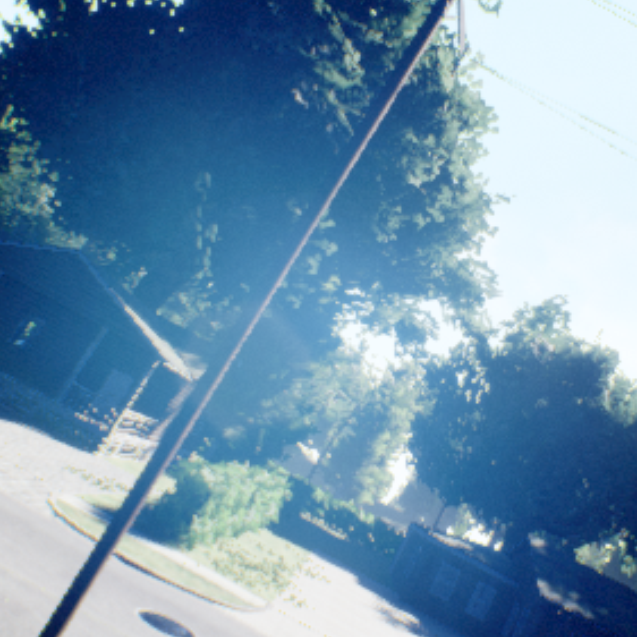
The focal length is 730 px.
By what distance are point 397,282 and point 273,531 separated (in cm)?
2017

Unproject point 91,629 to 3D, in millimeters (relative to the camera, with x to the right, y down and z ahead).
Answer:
(-3260, 4623, 11729)

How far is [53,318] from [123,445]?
799 cm

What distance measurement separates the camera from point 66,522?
684 inches

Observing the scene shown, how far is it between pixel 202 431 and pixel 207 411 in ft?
6.85

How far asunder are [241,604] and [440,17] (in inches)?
562

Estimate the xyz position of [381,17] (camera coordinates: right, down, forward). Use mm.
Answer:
(3400, -15352, 36309)

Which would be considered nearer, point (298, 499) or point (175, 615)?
point (175, 615)

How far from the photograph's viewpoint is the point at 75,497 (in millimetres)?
20213

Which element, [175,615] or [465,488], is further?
[465,488]

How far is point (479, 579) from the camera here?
117 ft

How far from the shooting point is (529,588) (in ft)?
110

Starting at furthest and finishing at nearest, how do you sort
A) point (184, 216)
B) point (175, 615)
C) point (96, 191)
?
1. point (96, 191)
2. point (184, 216)
3. point (175, 615)

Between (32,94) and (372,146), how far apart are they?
1786 centimetres

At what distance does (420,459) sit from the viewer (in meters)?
59.0

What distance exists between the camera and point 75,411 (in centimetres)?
3097

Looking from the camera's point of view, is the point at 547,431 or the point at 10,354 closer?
the point at 10,354

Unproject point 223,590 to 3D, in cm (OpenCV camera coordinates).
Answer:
(-210, 644, 1810)

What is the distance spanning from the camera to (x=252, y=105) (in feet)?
120

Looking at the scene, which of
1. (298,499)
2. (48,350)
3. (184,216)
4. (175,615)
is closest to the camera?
(175,615)

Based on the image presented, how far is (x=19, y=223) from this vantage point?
240ft

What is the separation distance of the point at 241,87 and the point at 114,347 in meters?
13.7

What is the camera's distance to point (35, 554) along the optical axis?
1401 centimetres
